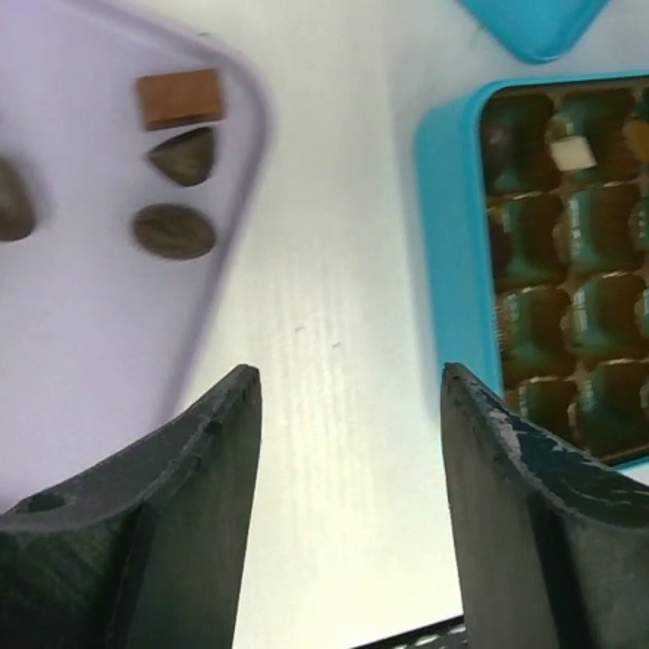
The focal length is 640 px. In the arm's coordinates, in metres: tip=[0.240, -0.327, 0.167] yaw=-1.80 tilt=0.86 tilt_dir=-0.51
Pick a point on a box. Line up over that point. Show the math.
Box: pixel (452, 238)
Spot straight below the gripper: (253, 319)
Gap right in the image ≈ 0.084 m
Gap up in the image ≈ 0.036 m
Image right, in the arm's axes = (cos(yaw), sin(yaw)) = (cos(-1.80), sin(-1.80)) = (-0.227, -0.974)
Image up, in the arm's axes = (-sin(yaw), cos(yaw)) = (0.974, -0.227)
Move = gap right · image right + gap up · image up = 0.084 · (-0.227, -0.974) + 0.036 · (0.974, -0.227) = (0.016, -0.090) m
Target = tip + move = (0.240, -0.327) + (0.016, -0.090) = (0.256, -0.417) m
Length of the move = √(0.016² + (-0.090)²) = 0.091 m
Lined up to begin with (within 0.02 m)? 0.091 ≥ 0.02, so no
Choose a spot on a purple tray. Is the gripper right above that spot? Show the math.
Purple tray: pixel (93, 356)
Spot straight below the gripper: (253, 319)
Gap right in the image ≈ -0.070 m
Gap up in the image ≈ -0.013 m
Image right, in the arm's axes = (cos(yaw), sin(yaw)) = (cos(-1.80), sin(-1.80)) = (-0.227, -0.974)
Image up, in the arm's axes = (-sin(yaw), cos(yaw)) = (0.974, -0.227)
Move = gap right · image right + gap up · image up = -0.070 · (-0.227, -0.974) + (-0.013) · (0.974, -0.227) = (0.003, 0.071) m
Target = tip + move = (0.240, -0.327) + (0.003, 0.071) = (0.243, -0.256) m
Length of the move = √(0.003² + 0.071²) = 0.071 m
Lined up (within 0.02 m)? 0.071 ≥ 0.02, so no
